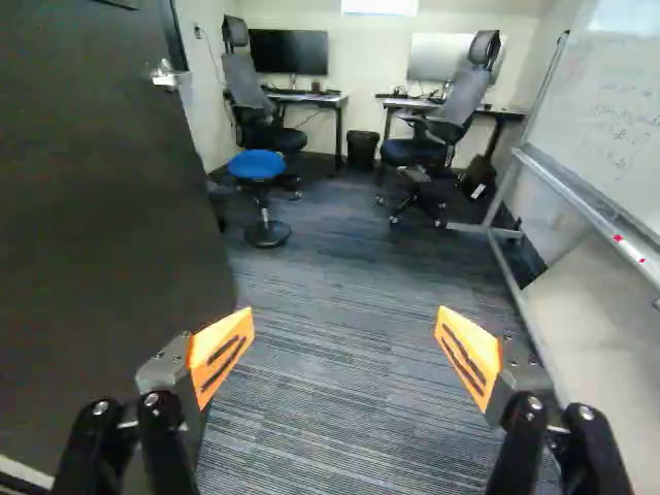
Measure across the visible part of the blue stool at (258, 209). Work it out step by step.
Actual span ≈ 60.8 cm
Opposite edges: (254, 149), (262, 247)
Span in the image = √((262 - 254)² + (247 - 149)²) = 98 px
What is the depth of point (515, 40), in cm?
219.9
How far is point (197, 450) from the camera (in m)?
0.803
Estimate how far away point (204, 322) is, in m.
0.947
